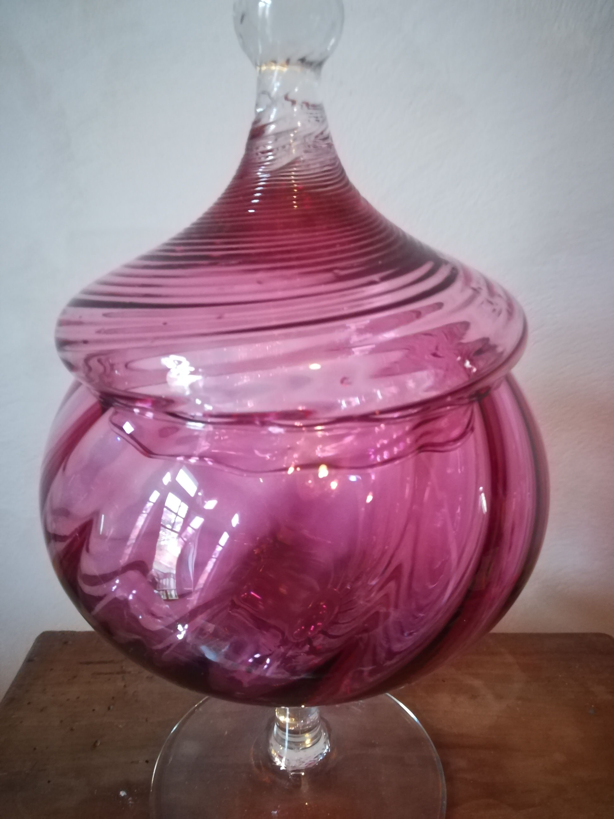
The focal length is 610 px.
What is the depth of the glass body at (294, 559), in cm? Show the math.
Endpoints: (41, 521), (548, 508)
True size: about 19.7 cm
Size in the image = sqrt((548 - 41)^2 + (521 - 508)^2) = 507 px
Depth = focal length * true size / size in the image = 610 * 19.7 / 507 = 23.7 cm
